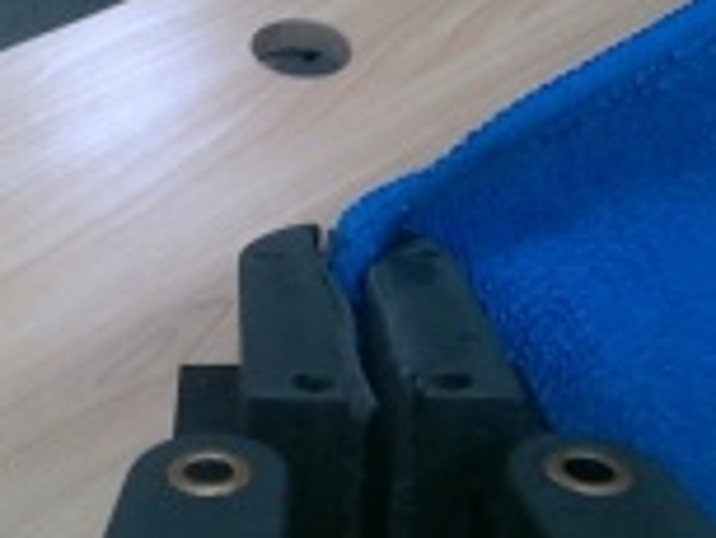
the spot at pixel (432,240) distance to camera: 117 mm
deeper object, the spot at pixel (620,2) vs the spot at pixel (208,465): The spot at pixel (620,2)
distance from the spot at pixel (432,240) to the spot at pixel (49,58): 393 mm
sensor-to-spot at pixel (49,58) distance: 464 mm
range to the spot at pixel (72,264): 377 mm
